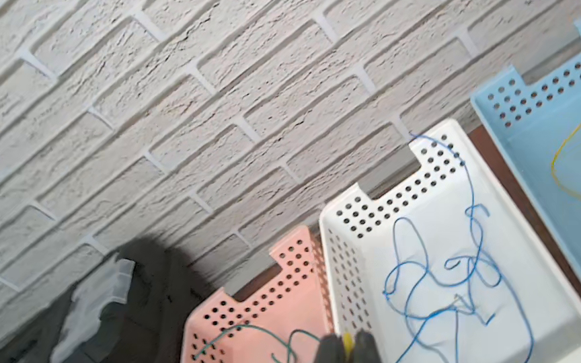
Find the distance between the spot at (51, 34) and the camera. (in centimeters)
Around 57.0 cm.

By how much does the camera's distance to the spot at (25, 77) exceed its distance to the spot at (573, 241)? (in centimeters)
17.4 cm farther.

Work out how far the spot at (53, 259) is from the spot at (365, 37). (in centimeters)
Estimated: 57.5 cm.

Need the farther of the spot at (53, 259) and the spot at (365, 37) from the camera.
The spot at (53, 259) is the more distant one.

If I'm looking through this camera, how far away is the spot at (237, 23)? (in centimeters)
55.9 cm or so.

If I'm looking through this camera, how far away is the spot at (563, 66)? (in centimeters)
I'd estimate 48.2 cm.

